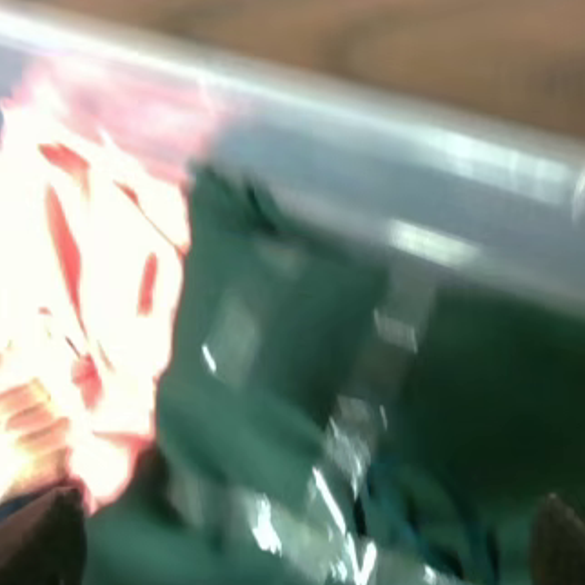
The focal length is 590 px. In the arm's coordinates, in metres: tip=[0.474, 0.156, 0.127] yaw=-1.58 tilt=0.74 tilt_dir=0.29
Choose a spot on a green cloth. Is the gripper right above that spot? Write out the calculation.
Green cloth: at (533, 378)
Where the gripper would land: (378, 517)
Error right in the image: about 0.045 m
Error up in the image: about 0.037 m
Image right, in the arm's axes = (cos(yaw), sin(yaw)) = (cos(-1.58), sin(-1.58)) = (-0.009, -1.000)
Image up, in the arm's axes = (-sin(yaw), cos(yaw)) = (1.000, -0.009)
Move = error right * image right + error up * image up = 0.045 * (-0.009, -1.000) + 0.037 * (1.000, -0.009) = (0.037, -0.045) m
Target = tip + move = (0.474, 0.156) + (0.037, -0.045) = (0.511, 0.111) m
Distance to move = sqrt(0.037^2 + (-0.045)^2) = 0.058 m
Lined up (within 0.02 m)? 0.058 >= 0.02, so no
